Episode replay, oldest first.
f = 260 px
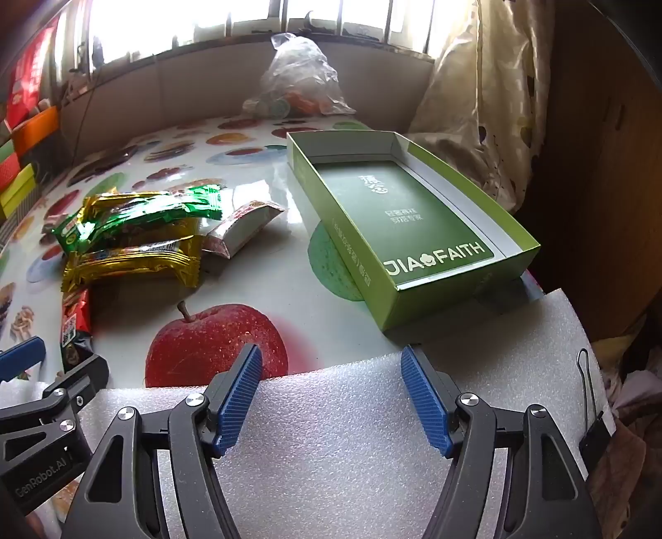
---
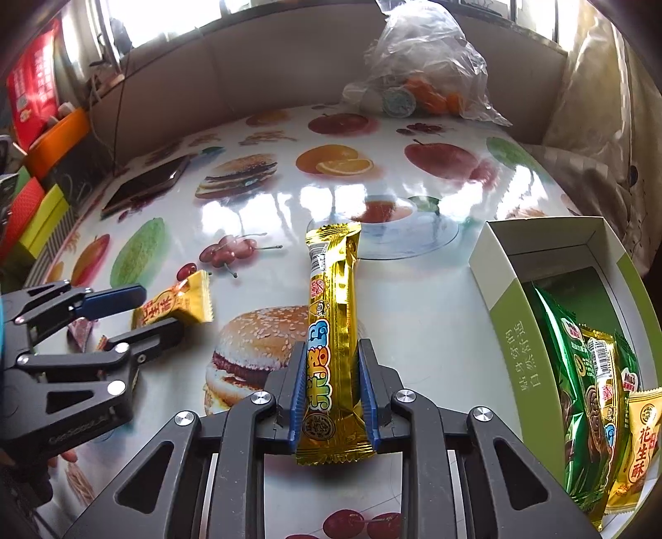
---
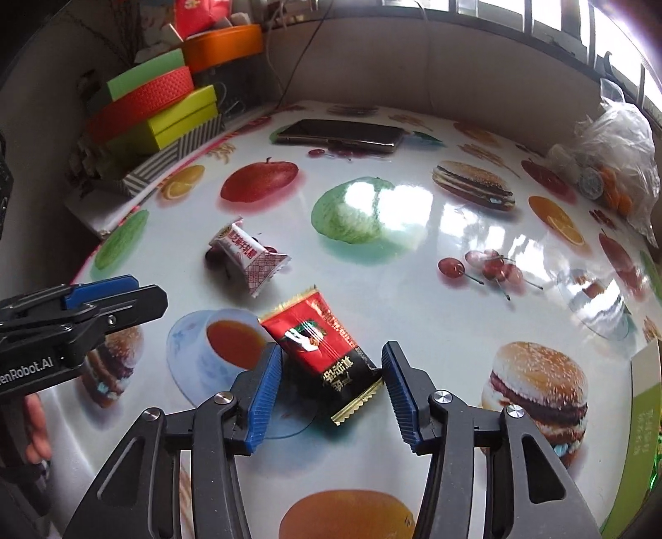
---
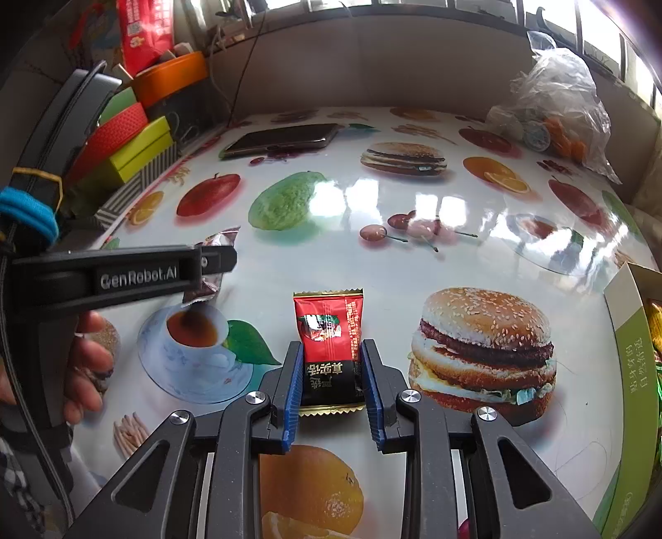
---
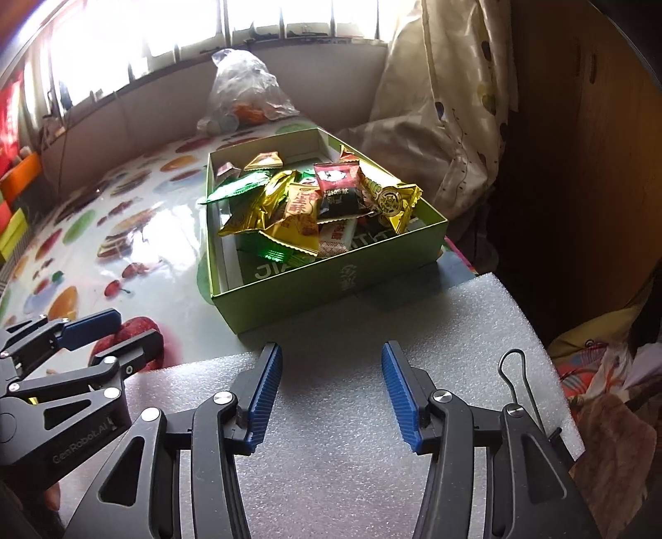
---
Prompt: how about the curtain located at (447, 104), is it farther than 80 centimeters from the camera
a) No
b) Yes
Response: a) No

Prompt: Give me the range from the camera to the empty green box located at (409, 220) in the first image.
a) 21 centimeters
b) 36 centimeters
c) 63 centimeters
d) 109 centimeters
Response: a) 21 centimeters

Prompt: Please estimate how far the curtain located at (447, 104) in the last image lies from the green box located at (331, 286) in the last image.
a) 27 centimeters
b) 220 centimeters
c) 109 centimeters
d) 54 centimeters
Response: d) 54 centimeters

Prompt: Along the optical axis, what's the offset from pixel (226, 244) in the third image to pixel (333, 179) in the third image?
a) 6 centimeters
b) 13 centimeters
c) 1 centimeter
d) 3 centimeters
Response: a) 6 centimeters

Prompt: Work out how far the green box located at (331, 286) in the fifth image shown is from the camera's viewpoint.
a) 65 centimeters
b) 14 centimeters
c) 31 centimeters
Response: b) 14 centimeters

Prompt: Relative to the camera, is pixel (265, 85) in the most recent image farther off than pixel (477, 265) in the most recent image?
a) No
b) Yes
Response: a) No

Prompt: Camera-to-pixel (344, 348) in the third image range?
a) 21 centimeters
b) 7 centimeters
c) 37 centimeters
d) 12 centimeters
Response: d) 12 centimeters

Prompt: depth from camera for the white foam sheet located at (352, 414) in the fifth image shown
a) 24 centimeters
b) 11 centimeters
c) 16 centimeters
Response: b) 11 centimeters

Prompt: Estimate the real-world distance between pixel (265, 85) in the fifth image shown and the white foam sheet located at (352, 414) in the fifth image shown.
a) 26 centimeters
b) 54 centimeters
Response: b) 54 centimeters

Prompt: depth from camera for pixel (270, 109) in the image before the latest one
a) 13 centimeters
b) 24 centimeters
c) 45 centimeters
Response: c) 45 centimeters

